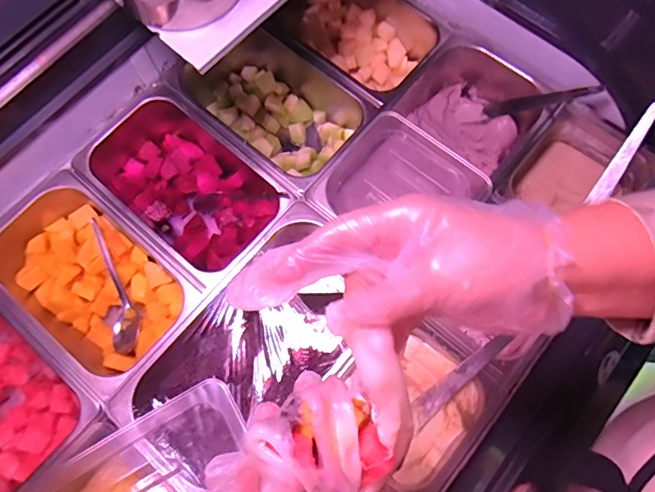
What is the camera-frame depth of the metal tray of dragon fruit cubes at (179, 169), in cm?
67.3
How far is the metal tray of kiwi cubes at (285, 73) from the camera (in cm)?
71.9
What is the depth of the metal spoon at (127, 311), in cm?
63.3
